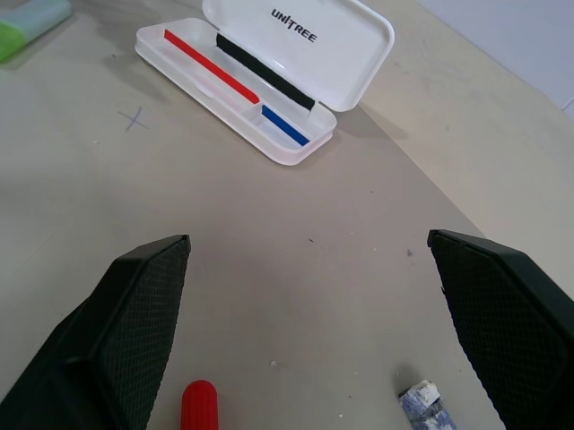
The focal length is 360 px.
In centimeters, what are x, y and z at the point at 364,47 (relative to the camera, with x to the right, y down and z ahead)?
(6.6, -13.5, 28.0)

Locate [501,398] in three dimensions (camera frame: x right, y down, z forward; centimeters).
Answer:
(4.4, 3.6, 7.0)

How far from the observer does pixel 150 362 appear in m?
0.072

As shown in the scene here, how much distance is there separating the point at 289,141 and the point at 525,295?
27.3cm

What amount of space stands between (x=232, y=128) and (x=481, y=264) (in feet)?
0.902

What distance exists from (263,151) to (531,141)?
0.415m

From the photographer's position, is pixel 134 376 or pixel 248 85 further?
pixel 248 85

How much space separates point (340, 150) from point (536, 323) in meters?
0.305

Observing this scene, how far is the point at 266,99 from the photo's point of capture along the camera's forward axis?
33.5 centimetres

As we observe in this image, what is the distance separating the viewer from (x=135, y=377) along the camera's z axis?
0.066 m

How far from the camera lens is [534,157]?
463 millimetres

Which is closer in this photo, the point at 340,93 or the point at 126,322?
the point at 126,322

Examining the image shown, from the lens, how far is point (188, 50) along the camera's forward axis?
33.9 cm

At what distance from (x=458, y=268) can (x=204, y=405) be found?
0.145 meters

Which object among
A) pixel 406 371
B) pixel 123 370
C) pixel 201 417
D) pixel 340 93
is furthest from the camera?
pixel 340 93

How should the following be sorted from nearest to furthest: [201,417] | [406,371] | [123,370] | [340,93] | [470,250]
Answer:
[123,370], [470,250], [201,417], [406,371], [340,93]

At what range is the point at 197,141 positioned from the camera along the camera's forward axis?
0.303 meters

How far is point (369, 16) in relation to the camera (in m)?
0.266

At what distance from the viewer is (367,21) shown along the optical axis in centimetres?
26.8

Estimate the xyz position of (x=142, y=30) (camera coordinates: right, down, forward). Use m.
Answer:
(-0.132, -0.175, 0.331)

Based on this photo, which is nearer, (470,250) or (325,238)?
(470,250)

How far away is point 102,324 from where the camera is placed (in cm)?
5.9

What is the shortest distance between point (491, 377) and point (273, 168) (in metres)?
0.251
